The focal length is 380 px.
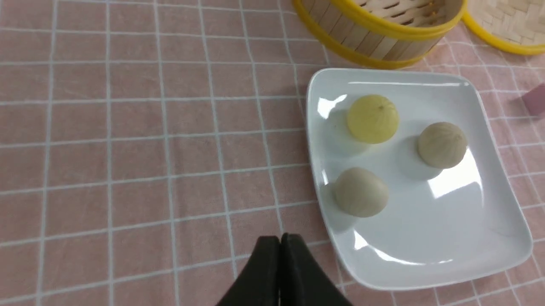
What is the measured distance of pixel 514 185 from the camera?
0.468 metres

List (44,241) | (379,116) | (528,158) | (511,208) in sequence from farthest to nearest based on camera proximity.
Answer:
(528,158) → (511,208) → (379,116) → (44,241)

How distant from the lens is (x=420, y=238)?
0.393 meters

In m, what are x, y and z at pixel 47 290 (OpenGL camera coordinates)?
(-0.163, -0.095, -0.277)

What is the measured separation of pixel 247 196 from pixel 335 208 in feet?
0.287

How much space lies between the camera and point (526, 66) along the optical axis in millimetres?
572

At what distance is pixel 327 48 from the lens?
46.3cm

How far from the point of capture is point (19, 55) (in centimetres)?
34.0

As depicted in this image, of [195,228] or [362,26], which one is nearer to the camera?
[195,228]

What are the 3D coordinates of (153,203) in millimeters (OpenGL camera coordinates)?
(-103, -39, -325)

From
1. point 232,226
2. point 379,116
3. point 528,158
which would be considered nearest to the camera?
point 232,226

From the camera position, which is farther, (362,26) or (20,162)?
(362,26)

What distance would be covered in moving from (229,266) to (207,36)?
241 mm

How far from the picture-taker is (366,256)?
0.365 metres

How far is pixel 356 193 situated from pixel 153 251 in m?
0.181

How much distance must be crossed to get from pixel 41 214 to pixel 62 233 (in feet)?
0.071

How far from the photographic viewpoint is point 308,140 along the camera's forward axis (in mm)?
380

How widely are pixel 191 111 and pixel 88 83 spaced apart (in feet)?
0.307

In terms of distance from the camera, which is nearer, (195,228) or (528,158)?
(195,228)

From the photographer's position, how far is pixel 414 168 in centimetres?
42.8

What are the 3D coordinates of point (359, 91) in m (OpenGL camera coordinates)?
(0.098, 0.077, -0.444)

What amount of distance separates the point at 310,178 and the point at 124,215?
0.572ft

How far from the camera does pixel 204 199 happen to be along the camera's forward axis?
13.41 inches
